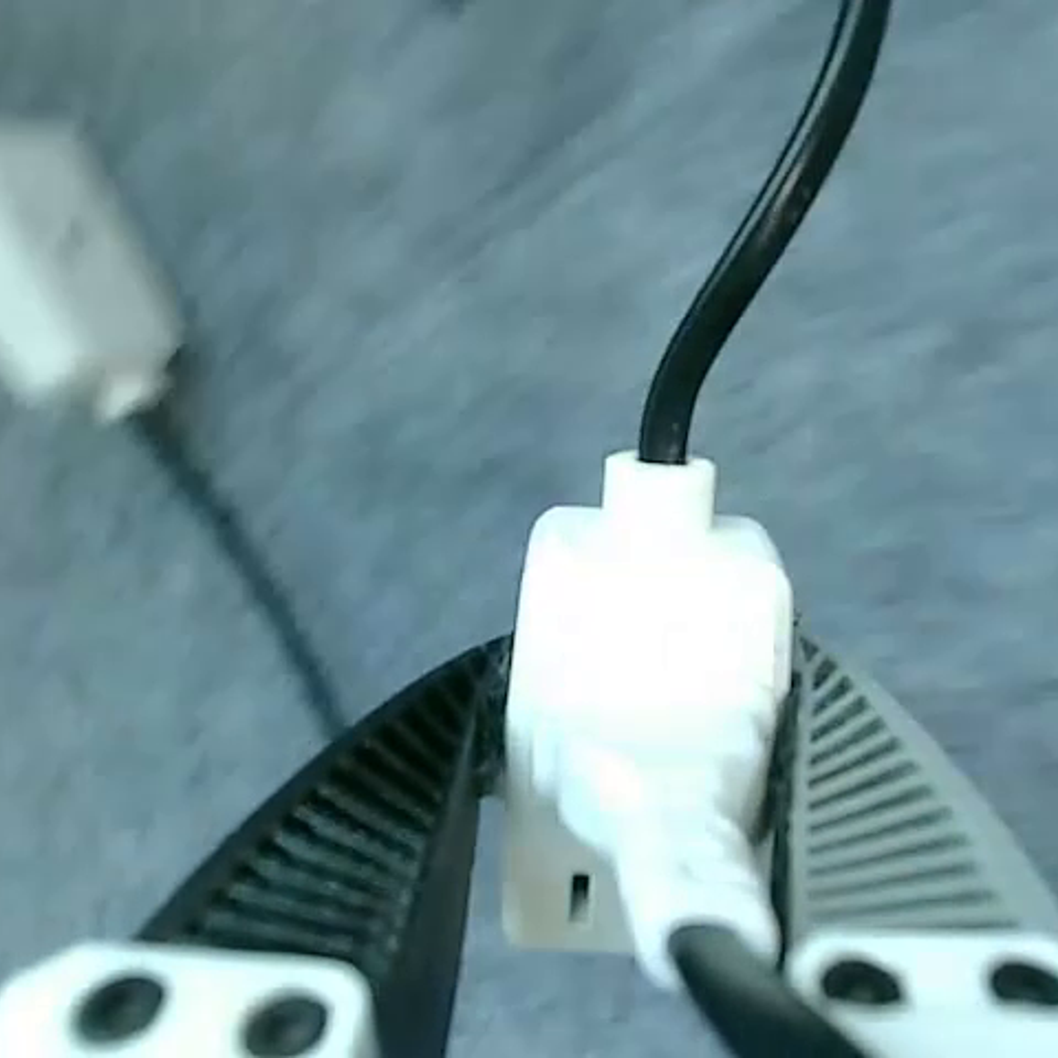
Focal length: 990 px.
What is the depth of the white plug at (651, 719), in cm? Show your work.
Physical size ≈ 3.0 cm
Endpoints: (507, 712), (773, 726)
Apparent size = √((773 − 507)² + (726 − 712)²) = 266 px
Distance from the camera = focal length × physical size / apparent size = 990 × 3.0 / 266 = 11.2 cm
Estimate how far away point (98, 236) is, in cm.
22.6
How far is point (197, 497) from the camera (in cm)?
24.7
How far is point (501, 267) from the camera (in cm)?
19.4
